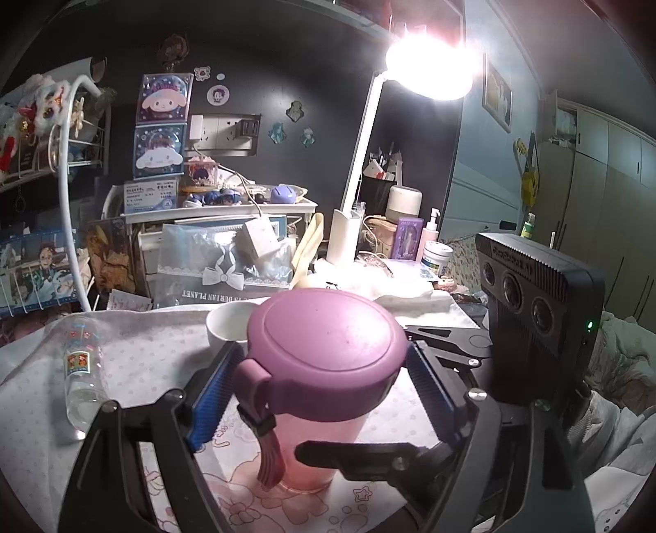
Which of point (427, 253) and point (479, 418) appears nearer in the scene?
point (479, 418)

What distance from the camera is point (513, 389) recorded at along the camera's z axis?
10.4 cm

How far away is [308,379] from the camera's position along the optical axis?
3.19 inches

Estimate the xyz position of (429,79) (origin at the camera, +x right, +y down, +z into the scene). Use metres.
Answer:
(0.182, -0.349, 0.316)

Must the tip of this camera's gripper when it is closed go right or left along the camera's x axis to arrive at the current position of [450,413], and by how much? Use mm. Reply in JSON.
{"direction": "right", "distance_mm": 43}

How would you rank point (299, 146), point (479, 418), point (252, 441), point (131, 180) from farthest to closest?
1. point (299, 146)
2. point (131, 180)
3. point (252, 441)
4. point (479, 418)

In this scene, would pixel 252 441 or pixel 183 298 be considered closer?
pixel 252 441

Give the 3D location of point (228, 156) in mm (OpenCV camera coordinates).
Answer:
(-218, -269, 489)

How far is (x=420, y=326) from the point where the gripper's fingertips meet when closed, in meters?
0.10

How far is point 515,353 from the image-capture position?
0.344 feet

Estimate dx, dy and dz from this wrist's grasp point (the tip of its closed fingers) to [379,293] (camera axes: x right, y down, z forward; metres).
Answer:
(0.092, -0.005, 0.296)

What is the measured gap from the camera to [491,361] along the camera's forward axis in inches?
5.26

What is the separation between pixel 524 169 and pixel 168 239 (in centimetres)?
247.7

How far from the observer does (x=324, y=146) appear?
1.955ft

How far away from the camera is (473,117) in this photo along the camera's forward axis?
2.815 ft

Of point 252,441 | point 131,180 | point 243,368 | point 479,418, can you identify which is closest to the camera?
point 479,418

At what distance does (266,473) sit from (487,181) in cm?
132.7

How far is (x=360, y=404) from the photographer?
0.09 m

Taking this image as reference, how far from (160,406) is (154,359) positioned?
0.864 feet

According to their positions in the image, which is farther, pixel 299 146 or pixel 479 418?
pixel 299 146

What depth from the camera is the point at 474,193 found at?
916 mm

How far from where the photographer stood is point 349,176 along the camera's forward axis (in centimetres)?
49.4

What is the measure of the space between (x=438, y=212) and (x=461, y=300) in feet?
0.76

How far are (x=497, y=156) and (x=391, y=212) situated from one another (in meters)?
1.08

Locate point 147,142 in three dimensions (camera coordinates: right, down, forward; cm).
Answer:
(-27.4, -20.4, 27.2)

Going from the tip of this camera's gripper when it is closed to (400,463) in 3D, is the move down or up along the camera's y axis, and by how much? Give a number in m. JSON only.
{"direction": "down", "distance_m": 0.047}

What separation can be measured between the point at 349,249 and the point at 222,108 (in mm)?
432
